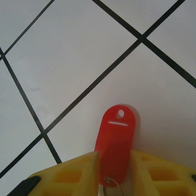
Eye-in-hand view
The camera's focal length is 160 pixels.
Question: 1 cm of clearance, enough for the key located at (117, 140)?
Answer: No

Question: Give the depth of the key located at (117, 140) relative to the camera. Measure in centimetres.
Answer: The key located at (117, 140) sits about 9.6 cm away.

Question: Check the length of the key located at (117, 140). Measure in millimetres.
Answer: I'd say 49 mm.

